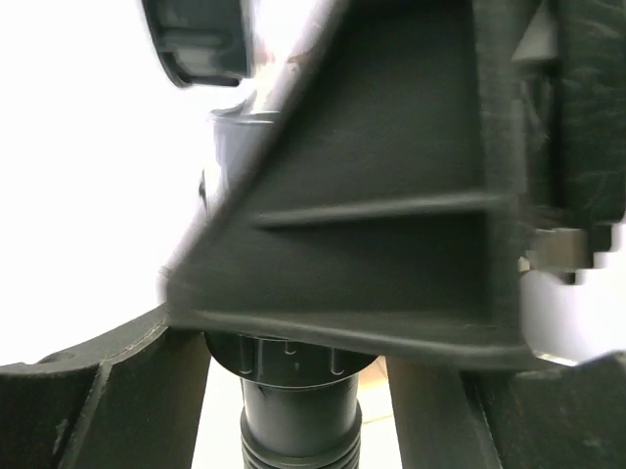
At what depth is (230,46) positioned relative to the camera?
0.280ft

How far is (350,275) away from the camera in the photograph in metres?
0.072

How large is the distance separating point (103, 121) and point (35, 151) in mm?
105

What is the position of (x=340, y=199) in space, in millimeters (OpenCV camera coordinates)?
(5, -7, 70)

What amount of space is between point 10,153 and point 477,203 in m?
0.671

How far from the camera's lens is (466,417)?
0.207ft

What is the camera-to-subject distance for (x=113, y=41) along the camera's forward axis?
1.958ft

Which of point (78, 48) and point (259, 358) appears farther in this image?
point (78, 48)

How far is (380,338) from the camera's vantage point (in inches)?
2.59

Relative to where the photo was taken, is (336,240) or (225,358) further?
(225,358)

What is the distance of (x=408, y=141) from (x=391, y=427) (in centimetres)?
65.0

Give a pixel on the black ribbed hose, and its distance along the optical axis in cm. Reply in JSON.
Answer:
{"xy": [298, 445], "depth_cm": 11.9}

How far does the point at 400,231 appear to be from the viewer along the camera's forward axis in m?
0.067

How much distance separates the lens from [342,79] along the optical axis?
2.62 inches

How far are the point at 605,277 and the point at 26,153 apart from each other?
37.97 inches

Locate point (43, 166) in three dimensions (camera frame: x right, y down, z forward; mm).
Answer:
(-404, -108, 562)

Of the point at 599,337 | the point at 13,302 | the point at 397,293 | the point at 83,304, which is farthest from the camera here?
the point at 599,337

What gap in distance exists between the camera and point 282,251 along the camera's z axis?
0.247 ft
